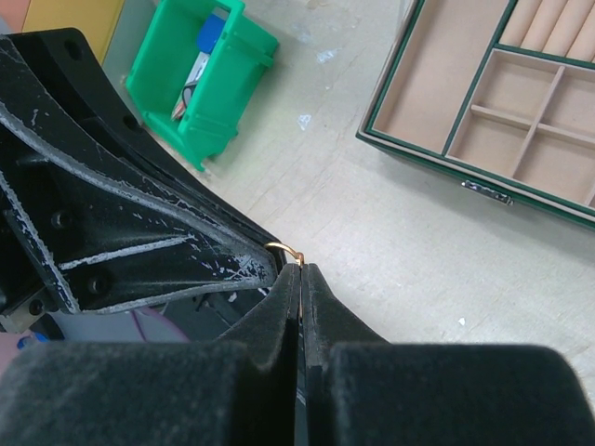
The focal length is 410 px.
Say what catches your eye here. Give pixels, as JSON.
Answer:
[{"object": "gold hoop", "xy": [282, 245]}]

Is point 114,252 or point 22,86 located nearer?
point 22,86

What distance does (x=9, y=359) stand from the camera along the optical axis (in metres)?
0.623

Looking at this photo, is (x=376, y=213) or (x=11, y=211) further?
(x=376, y=213)

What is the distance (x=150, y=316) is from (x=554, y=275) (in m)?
0.470

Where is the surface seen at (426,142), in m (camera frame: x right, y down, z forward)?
(0.102, -0.063, 0.318)

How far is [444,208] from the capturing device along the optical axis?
0.354 meters

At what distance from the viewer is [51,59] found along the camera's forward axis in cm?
14.2

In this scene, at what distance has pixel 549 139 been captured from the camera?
0.905 feet

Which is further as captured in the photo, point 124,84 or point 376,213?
point 124,84

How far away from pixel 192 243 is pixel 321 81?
0.322 meters

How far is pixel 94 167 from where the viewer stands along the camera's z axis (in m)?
0.134

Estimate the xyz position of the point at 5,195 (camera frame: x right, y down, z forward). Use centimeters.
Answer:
(-9.7, -0.9, 13.5)

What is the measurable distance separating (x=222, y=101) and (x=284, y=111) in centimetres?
6.8

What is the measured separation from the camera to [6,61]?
127 mm

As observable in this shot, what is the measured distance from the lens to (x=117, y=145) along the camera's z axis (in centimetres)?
14.9

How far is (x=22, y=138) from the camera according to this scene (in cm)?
12.5

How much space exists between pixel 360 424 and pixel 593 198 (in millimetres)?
300
